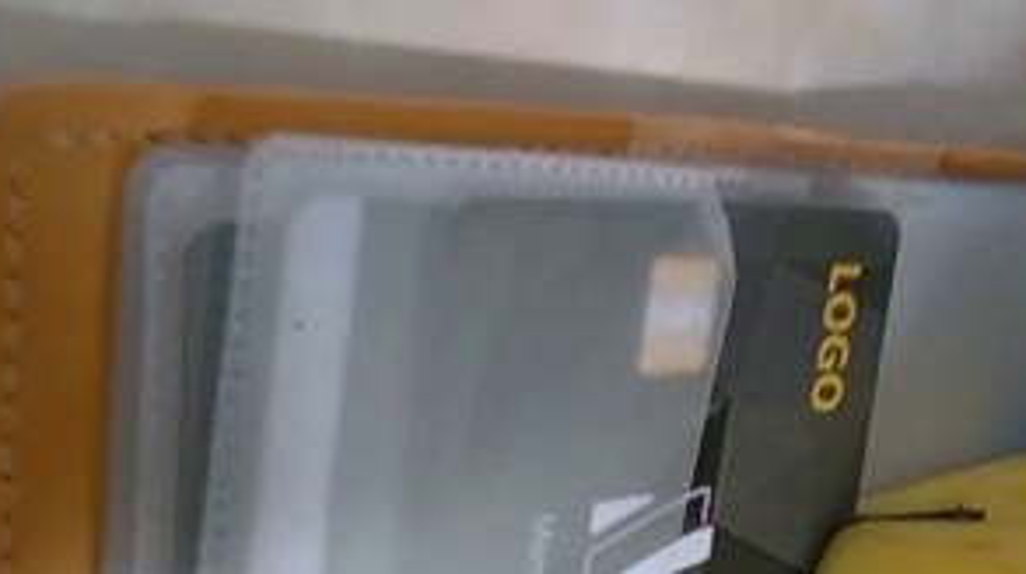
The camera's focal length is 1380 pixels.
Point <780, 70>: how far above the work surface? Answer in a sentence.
It's 0.0 inches up.
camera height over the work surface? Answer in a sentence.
It's 3.8 inches up.
